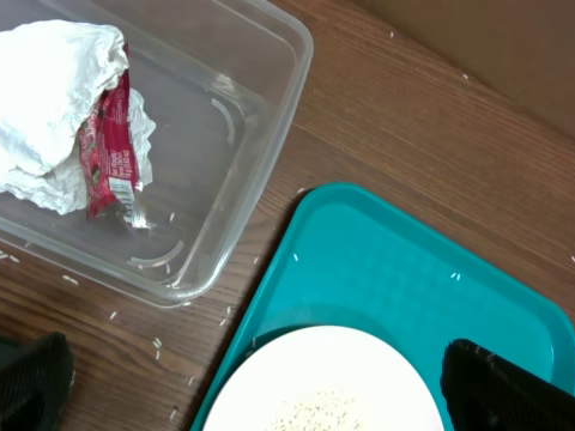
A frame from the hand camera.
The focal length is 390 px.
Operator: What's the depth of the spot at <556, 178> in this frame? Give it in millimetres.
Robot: Around 445 mm
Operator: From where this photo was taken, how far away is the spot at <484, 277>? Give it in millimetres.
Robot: Around 369 mm
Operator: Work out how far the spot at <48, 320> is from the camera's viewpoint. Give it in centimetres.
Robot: Around 24.4 cm
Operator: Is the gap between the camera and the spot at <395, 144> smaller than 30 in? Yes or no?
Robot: Yes
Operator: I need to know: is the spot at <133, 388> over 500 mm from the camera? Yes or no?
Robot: No
